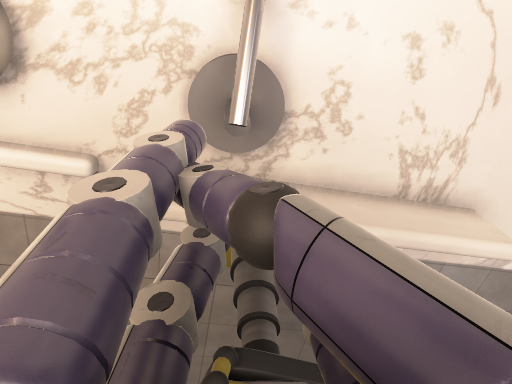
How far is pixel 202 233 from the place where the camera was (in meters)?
0.187

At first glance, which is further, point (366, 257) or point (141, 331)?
point (141, 331)

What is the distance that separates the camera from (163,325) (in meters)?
0.129

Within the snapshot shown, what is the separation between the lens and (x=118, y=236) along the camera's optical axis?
0.296 feet

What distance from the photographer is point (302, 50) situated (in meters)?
0.353

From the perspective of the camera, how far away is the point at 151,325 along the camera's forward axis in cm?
12.9

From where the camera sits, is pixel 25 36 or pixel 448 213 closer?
pixel 25 36

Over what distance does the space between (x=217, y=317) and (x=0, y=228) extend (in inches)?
45.29

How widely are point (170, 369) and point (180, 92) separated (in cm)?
31.3

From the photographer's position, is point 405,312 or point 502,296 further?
point 502,296

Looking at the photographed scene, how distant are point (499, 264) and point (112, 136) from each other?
629 mm

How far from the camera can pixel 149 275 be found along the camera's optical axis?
1621mm

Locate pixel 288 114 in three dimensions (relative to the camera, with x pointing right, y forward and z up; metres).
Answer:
(0.040, 0.386, 0.095)

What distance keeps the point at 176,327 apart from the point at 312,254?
3.22 inches

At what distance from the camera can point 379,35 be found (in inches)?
13.79

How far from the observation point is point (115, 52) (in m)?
0.342

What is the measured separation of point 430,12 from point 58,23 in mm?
395

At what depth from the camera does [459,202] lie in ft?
1.521

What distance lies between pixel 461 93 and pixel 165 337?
1.405 feet

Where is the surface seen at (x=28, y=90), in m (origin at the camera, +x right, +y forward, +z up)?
(-0.256, 0.355, 0.114)

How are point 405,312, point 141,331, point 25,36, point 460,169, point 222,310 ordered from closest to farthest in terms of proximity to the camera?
point 405,312
point 141,331
point 25,36
point 460,169
point 222,310

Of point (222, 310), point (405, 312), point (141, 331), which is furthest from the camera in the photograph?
point (222, 310)

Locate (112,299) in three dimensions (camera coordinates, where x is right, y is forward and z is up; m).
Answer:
(-0.035, 0.076, -0.026)
